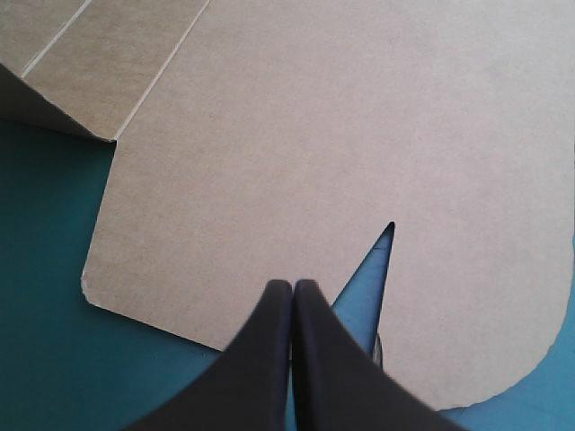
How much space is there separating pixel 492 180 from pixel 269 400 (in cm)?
25.0

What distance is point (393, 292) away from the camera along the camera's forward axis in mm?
239

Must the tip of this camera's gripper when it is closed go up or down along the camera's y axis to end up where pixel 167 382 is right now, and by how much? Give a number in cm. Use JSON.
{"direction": "down", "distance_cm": 6.0}

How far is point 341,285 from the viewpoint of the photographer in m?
0.24

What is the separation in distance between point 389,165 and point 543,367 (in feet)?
0.44

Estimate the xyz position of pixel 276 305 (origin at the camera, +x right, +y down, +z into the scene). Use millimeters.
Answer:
(-2, 25, 101)

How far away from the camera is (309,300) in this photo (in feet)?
0.34

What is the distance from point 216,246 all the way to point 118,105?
125 mm

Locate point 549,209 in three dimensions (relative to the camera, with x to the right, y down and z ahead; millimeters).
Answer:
(156, 9, 266)

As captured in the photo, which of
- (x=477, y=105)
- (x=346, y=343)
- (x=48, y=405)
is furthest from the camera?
(x=477, y=105)

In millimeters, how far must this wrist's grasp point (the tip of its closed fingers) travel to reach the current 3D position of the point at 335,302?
119

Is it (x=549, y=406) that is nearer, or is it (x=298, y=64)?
(x=549, y=406)

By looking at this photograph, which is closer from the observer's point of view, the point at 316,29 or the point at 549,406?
the point at 549,406

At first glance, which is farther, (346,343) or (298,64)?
(298,64)

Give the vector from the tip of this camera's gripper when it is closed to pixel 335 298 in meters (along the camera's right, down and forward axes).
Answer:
(0.025, 0.023, 0.112)

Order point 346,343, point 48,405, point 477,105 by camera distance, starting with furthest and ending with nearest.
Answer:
point 477,105, point 48,405, point 346,343

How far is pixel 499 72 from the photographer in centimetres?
32.1

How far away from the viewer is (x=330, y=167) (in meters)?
0.28

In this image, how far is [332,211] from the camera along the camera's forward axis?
262 millimetres

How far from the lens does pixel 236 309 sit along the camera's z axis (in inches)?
9.22

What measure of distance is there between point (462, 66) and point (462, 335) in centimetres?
19.3

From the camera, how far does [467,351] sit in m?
0.22

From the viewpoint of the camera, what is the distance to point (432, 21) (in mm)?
346

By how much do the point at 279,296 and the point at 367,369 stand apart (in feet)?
0.11

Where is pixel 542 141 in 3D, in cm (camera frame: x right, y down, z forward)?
(16.6, -3.5, 29.1)

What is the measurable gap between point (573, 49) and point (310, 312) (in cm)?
34.1

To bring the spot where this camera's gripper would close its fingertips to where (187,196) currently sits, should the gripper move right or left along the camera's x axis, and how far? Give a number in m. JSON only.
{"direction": "left", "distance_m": 0.061}
